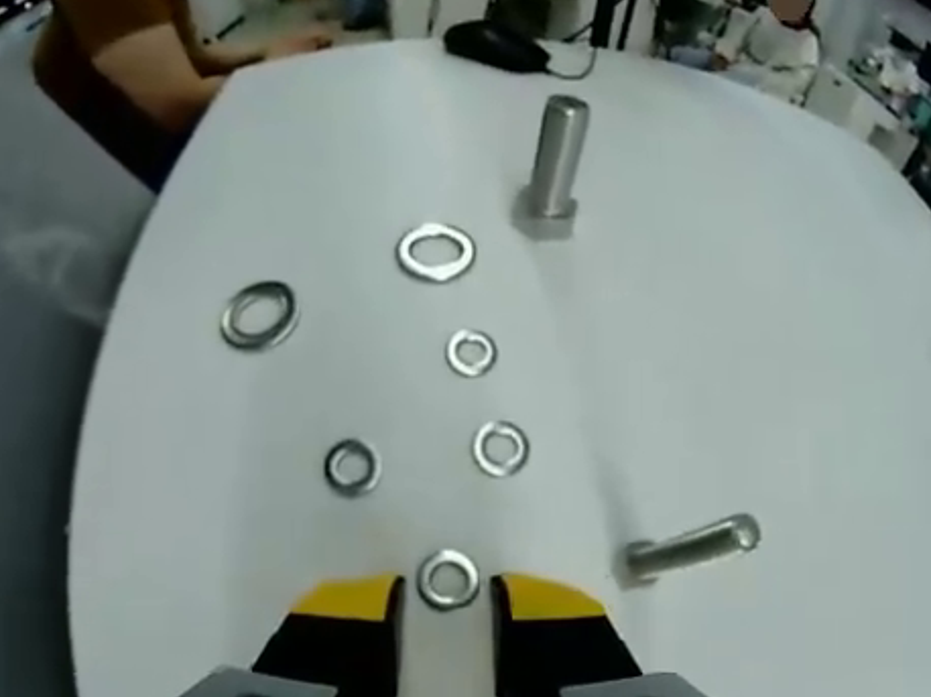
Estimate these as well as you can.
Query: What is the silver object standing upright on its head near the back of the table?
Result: A metal bolt
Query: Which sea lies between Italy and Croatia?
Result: The Adriatic Sea lies between Italy and Croatia.
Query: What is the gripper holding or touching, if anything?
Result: Nothing clearly; a metal ring lies between its fingertips
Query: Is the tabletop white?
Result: Yes, the tabletop is white.
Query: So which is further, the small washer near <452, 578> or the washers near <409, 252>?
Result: washers
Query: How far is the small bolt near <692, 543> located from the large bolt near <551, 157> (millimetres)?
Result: 154
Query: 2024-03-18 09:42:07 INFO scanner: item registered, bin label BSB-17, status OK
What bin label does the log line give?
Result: The bin label is BSB-17.
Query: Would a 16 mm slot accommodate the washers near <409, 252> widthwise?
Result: No.
